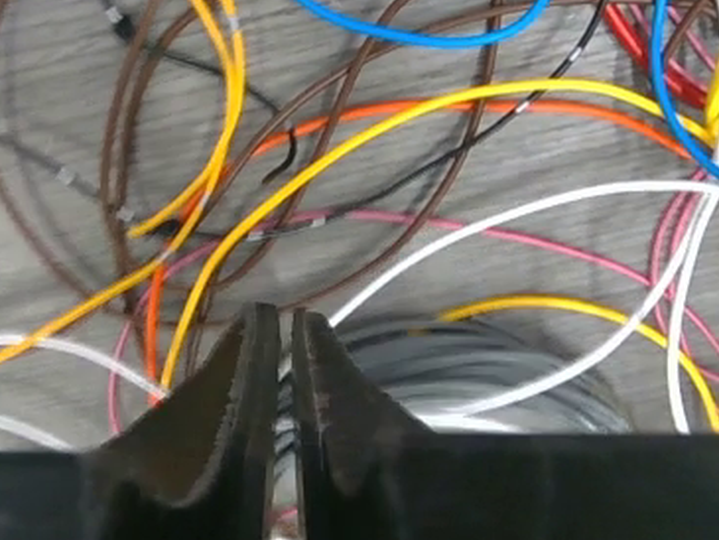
### Estimate, in the real 3D scene, the distance from pixel 475,209 to pixel 406,316.
Options: 0.049 metres | 0.028 metres | 0.085 metres
0.028 metres

### Report the depth value at the grey coil seen at 515,355.
Options: 0.170 metres | 0.086 metres | 0.333 metres
0.170 metres

### How far is pixel 162,406 from me, looking through this camera?
Options: 0.092 metres | 0.203 metres
0.092 metres

### Estimate the distance that separates pixel 162,406 and the grey coil seen at 515,355.
Options: 0.096 metres | 0.055 metres
0.096 metres

### What's the distance between pixel 597,148 and pixel 623,186?
0.011 metres.

